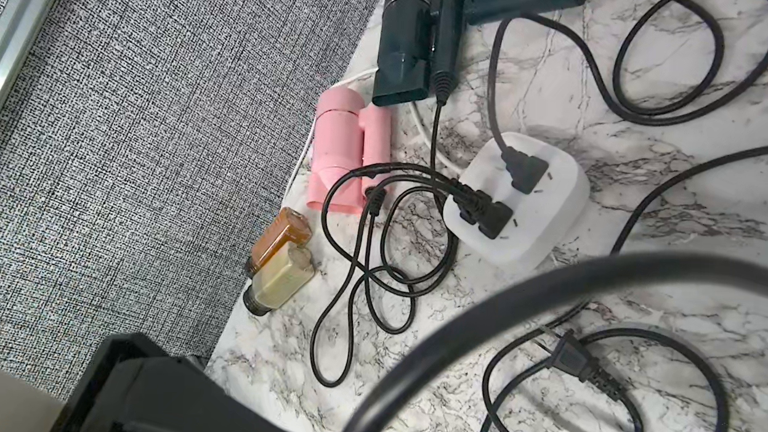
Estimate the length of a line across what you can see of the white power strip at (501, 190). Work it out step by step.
Actual size: about 10.3 cm
Edge pixels: (466, 168), (566, 232)
Size in pixels = sqrt((566 - 466)^2 + (232 - 168)^2) = 119 px
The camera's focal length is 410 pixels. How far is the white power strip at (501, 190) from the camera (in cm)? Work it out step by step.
Depth = focal length * actual size / size in pixels = 410 * 10.3 / 119 = 35.5 cm
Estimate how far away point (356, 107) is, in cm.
55.5
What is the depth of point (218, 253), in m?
0.728
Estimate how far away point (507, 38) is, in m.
0.453
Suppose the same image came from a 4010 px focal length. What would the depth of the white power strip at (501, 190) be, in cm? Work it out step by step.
Depth = focal length * actual size / size in pixels = 4010 * 10.3 / 119 = 347.1 cm
